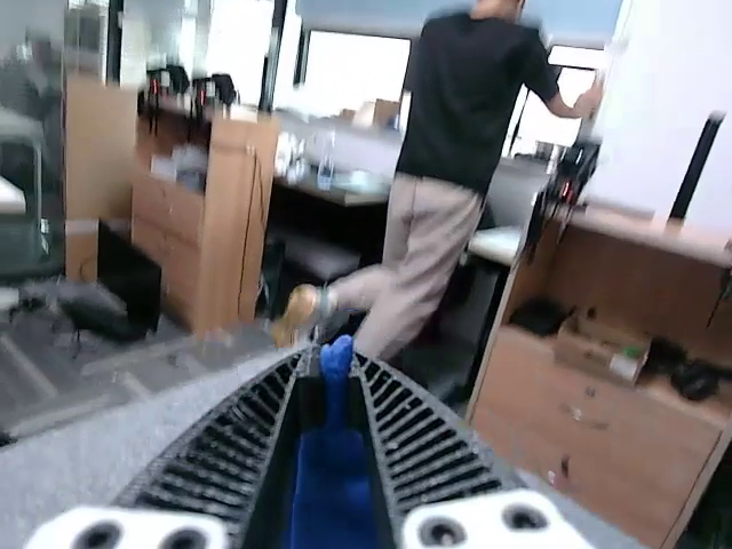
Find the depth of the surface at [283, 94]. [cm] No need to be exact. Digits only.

232

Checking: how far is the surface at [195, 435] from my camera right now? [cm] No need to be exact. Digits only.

9

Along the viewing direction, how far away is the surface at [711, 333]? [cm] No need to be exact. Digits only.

101

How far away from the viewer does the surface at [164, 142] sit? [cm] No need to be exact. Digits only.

185

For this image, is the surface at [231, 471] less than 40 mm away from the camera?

No

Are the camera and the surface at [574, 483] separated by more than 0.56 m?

Yes

